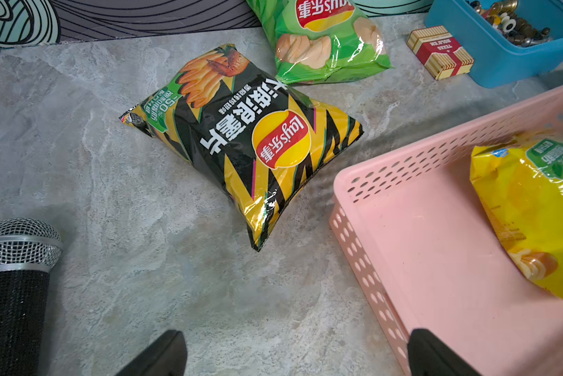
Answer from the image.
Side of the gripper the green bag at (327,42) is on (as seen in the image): right
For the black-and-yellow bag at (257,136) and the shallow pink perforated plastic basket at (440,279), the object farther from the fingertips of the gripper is the shallow pink perforated plastic basket.
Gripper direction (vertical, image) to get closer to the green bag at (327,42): up.
